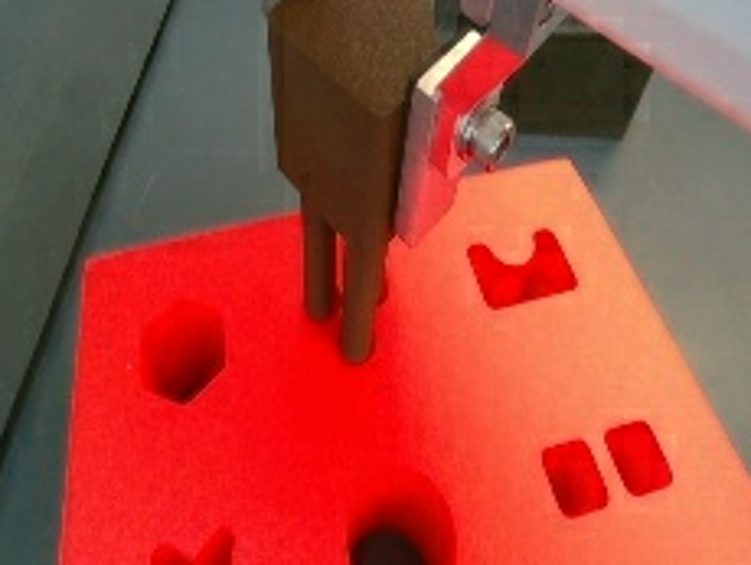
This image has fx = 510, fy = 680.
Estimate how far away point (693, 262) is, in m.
0.281
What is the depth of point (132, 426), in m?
0.183
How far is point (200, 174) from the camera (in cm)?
31.6
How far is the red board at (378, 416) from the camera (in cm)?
18.6
